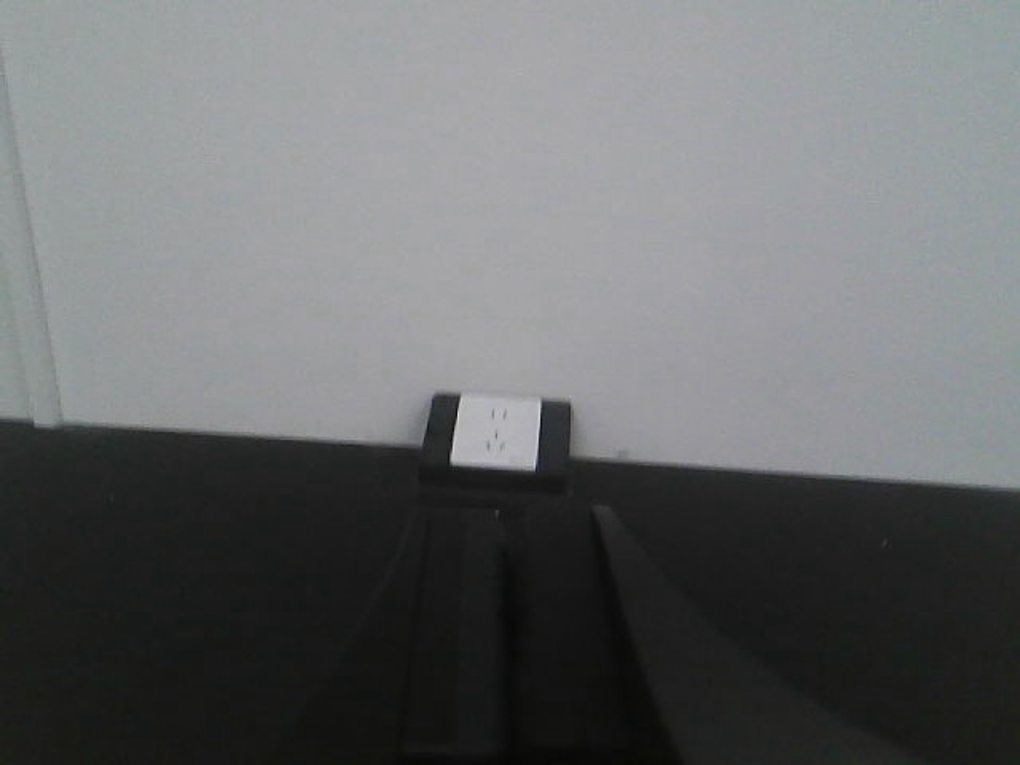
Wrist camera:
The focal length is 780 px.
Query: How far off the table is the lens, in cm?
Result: 39.0 cm
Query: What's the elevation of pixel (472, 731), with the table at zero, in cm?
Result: 33.2 cm
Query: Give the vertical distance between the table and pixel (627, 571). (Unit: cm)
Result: 33.0 cm
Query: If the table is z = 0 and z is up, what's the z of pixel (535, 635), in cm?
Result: 32.9 cm
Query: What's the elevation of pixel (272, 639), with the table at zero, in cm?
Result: 0.0 cm
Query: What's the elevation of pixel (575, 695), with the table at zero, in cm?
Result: 33.0 cm
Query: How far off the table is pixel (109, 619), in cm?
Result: 0.0 cm
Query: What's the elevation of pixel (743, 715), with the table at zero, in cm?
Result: 33.6 cm
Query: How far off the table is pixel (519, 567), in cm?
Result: 32.8 cm
